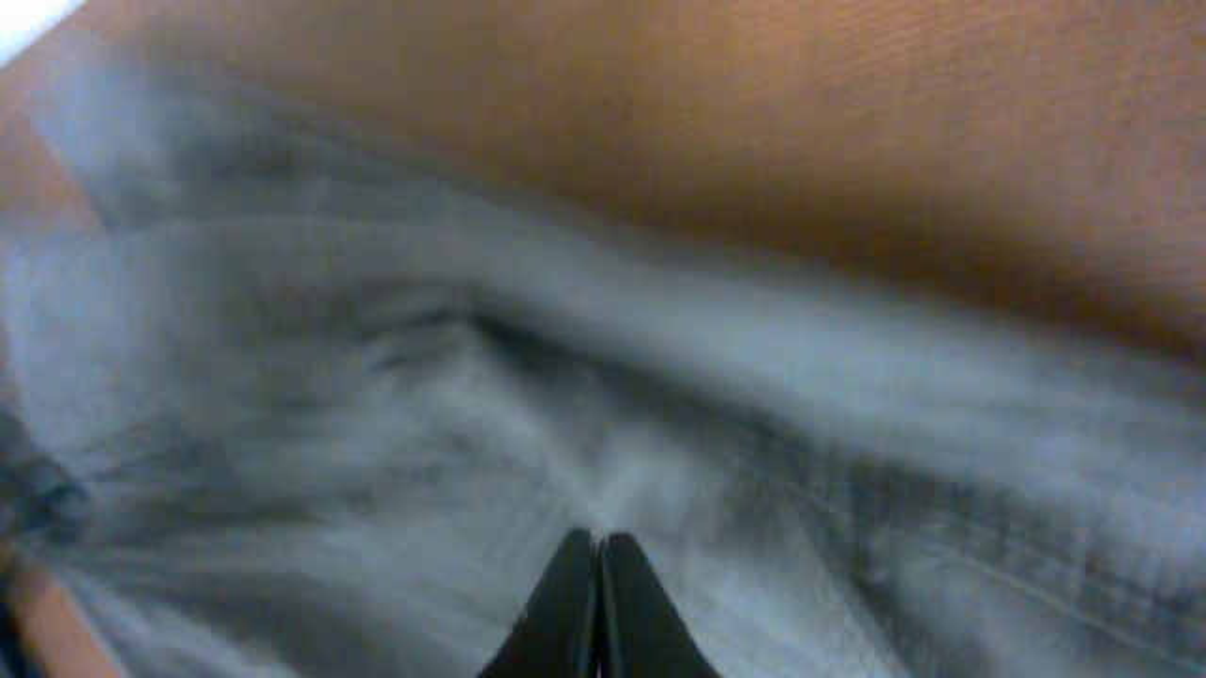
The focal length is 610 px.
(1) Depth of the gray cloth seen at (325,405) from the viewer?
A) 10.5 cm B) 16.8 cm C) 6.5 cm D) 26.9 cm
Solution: D
